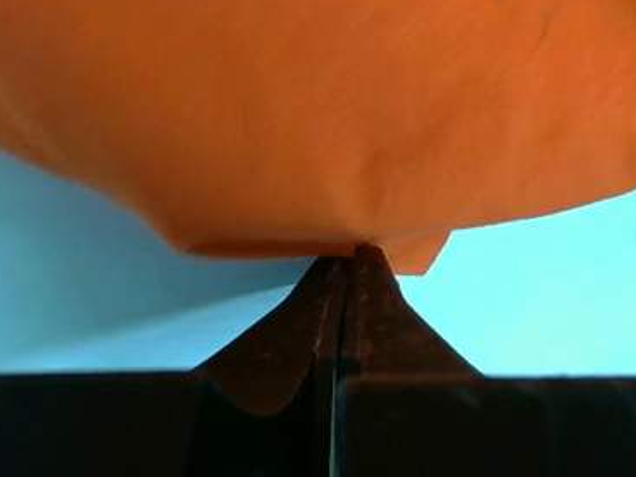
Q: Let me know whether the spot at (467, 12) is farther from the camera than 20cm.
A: nope
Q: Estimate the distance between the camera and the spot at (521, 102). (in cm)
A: about 14.5cm
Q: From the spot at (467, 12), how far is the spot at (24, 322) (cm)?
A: about 10.1cm
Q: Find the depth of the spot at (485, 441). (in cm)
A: about 3.2cm
